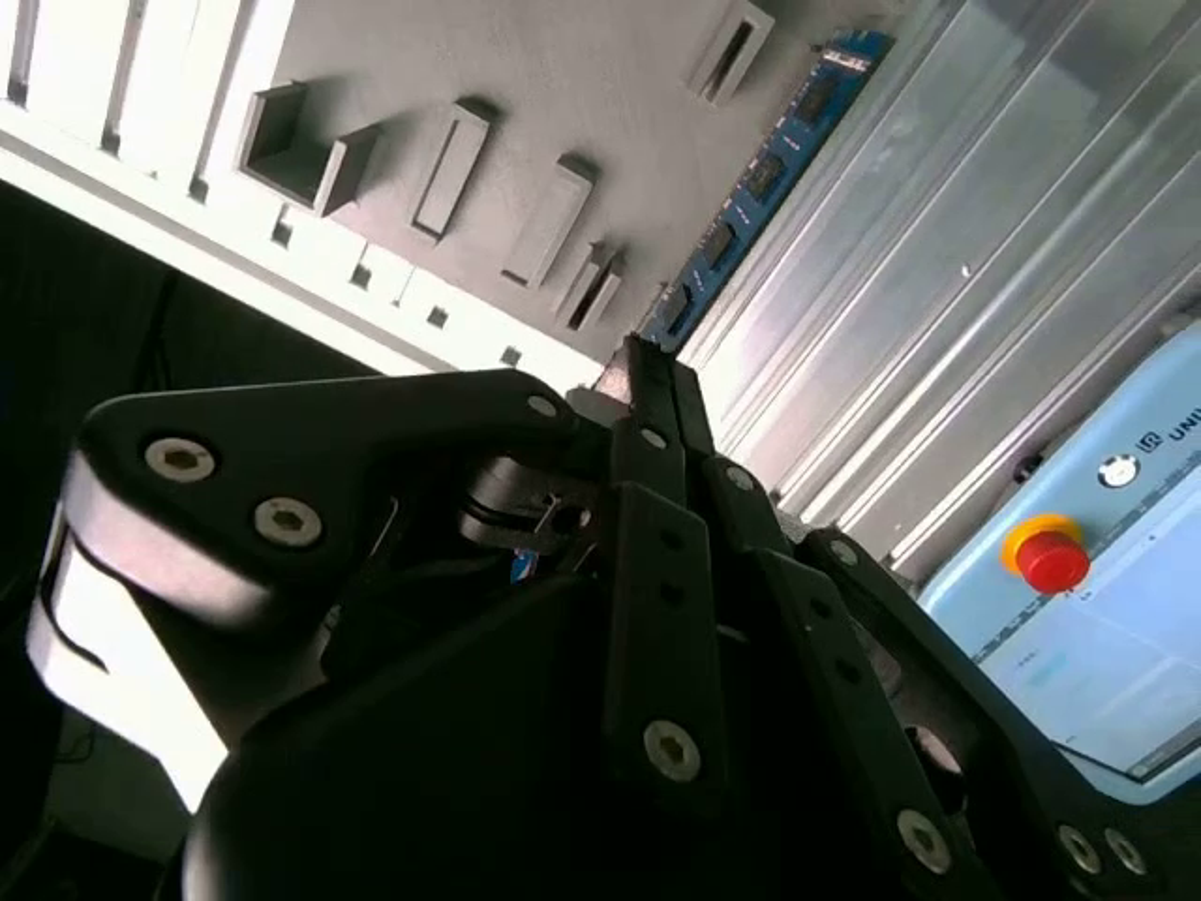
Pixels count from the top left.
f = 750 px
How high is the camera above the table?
33.6 centimeters

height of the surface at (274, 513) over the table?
27.7 centimeters

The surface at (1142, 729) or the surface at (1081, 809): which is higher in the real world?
the surface at (1081, 809)

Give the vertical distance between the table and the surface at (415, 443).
25.5 centimeters

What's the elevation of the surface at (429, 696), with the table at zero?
29.0 centimeters

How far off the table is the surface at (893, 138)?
0.0 centimeters

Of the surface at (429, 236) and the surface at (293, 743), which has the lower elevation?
the surface at (429, 236)

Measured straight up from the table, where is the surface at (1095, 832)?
28.0 centimeters

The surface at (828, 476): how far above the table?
0.0 centimeters

